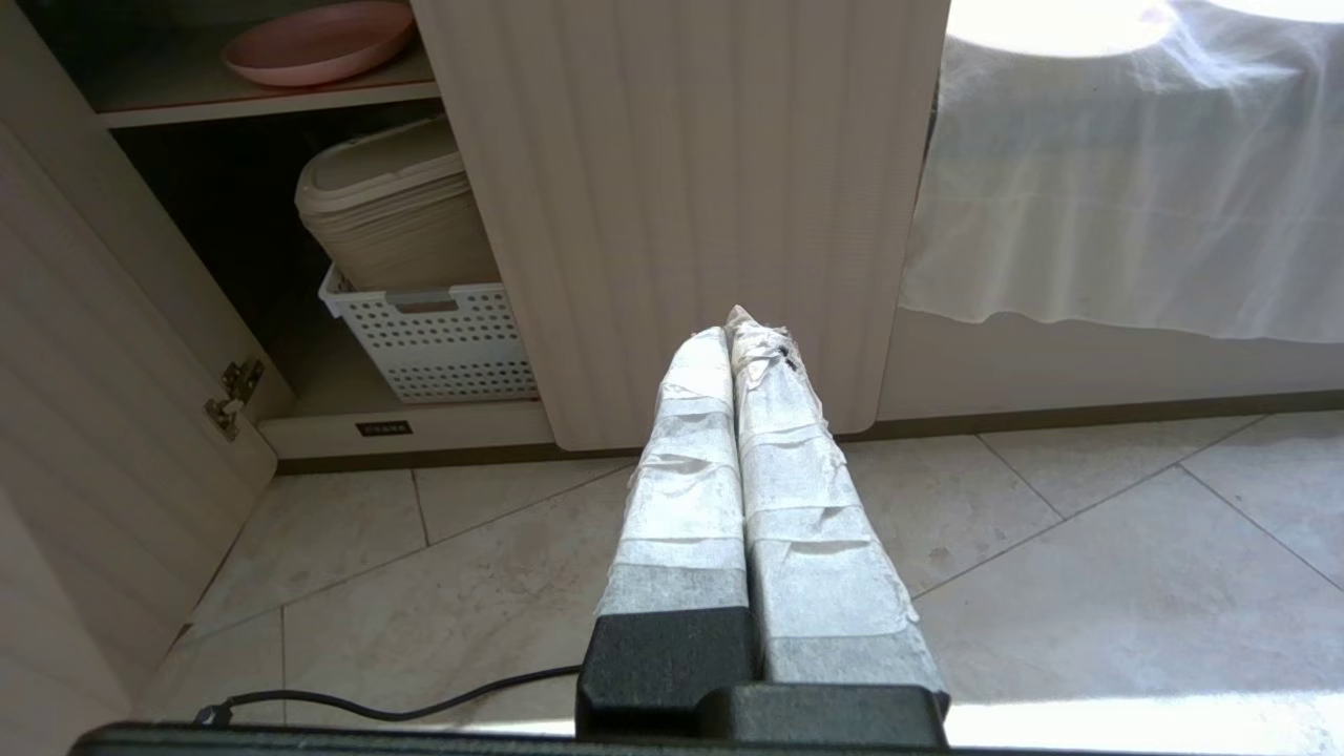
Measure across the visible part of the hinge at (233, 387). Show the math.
Physical size: about 9.2 cm
Endpoints: (217, 428), (245, 361)
Size in pixels = sqrt((245 - 217)^2 + (428 - 361)^2) = 73 px
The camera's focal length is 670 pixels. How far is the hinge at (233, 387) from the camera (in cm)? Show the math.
Depth = focal length * physical size / size in pixels = 670 * 9.2 / 73 = 84.4 cm
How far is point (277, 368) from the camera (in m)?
0.907
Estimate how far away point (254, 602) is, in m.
0.816
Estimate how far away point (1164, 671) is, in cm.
66.7
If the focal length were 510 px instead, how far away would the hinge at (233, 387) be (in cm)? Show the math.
Depth = focal length * physical size / size in pixels = 510 * 9.2 / 73 = 64.3 cm
